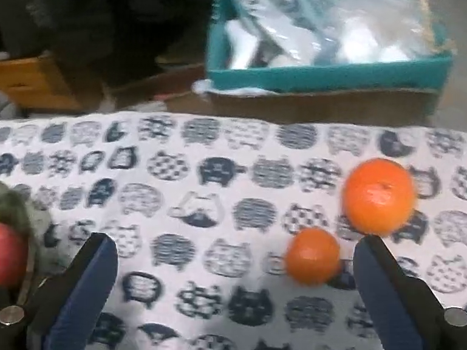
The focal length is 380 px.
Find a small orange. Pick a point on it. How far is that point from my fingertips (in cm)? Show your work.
Where the fingertips would meet: pixel (238, 247), depth ≈ 12.9 cm
Small orange: pixel (313, 256), depth ≈ 28.4 cm
Forward = object depth - fingertip depth = 28.4 - 12.9 = 15.5 cm
Right of the fingertips ≈ 6.1 cm
Down from the fingertips ≈ 5.3 cm
Straight-line distance = sqrt(forward^2 + right^2 + down^2) = sqrt(15.5^2 + 6.1^2 + 5.3^2) = 17.5 cm
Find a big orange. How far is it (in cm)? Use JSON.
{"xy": [379, 195], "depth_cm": 28.6}
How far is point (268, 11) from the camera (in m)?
0.53
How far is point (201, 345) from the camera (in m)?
0.28
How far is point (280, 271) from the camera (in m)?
0.32
